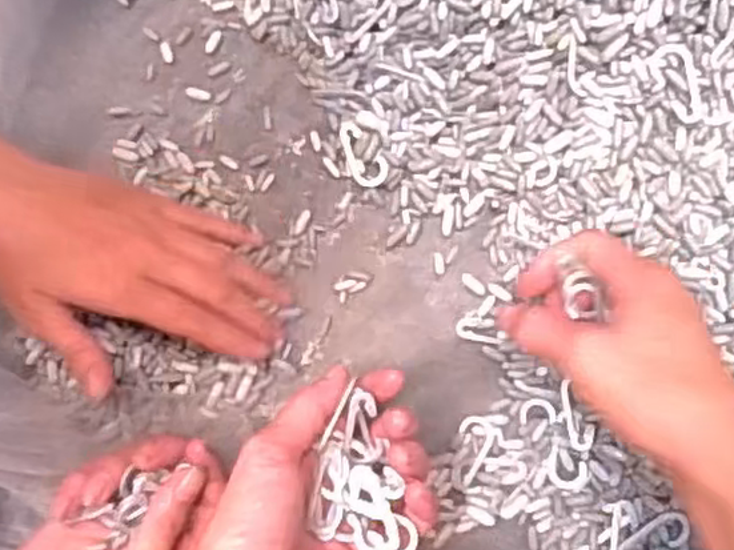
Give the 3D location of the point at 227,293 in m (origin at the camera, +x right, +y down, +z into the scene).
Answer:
(-0.066, 0.009, 0.412)

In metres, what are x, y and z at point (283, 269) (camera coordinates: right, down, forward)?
(-0.043, -0.003, 0.446)

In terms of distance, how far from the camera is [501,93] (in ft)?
1.362

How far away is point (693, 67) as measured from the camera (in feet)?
1.249

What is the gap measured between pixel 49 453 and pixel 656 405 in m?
0.288

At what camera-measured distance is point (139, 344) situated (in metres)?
0.447

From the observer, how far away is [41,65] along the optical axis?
0.457 metres

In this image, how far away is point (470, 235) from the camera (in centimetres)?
44.0

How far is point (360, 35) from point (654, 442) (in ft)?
0.790

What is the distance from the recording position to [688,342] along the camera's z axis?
1.069 ft

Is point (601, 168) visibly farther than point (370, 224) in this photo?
No

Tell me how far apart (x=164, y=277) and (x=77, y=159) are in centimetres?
10.1

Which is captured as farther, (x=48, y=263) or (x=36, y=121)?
(x=36, y=121)

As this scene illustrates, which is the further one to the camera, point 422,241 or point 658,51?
point 422,241

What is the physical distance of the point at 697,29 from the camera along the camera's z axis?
37.5 cm

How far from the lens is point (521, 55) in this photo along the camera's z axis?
0.406 m

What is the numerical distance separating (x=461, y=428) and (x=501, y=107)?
0.159 meters

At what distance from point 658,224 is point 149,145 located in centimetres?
26.7

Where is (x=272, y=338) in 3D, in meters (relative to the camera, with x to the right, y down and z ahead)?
(-0.047, 0.031, 0.430)

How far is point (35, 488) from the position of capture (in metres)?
0.430
